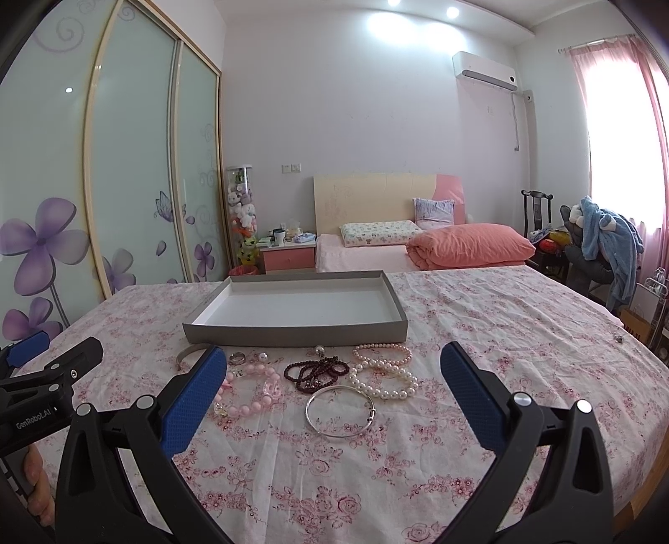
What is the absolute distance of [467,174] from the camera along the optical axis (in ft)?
7.664

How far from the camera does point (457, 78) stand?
6.479 ft

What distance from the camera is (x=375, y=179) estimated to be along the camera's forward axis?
2268 millimetres

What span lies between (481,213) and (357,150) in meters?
1.512

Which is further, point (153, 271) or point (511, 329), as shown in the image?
point (153, 271)

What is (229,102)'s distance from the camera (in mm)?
1981

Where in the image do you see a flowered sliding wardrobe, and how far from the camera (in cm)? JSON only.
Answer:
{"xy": [134, 168], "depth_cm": 99.7}

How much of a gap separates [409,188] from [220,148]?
1.858 metres

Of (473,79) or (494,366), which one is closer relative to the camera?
(494,366)

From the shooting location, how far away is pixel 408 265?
5.094 feet

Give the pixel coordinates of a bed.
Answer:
[418,247]

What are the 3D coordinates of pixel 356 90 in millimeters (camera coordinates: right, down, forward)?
(211, -1740, 2028)

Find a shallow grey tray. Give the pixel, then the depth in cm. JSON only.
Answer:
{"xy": [293, 333], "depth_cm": 32.9}

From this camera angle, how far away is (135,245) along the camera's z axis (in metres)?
1.056

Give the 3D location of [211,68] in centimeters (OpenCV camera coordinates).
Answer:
(-114.5, -190.1, 163.6)

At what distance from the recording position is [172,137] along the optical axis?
4.239 ft

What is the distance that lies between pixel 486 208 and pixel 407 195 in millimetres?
1019

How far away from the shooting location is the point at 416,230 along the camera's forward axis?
2.004 metres

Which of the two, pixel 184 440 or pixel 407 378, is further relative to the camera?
pixel 407 378

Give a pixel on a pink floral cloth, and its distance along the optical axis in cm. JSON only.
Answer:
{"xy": [481, 318], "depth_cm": 37.1}

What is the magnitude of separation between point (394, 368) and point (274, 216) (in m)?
2.288
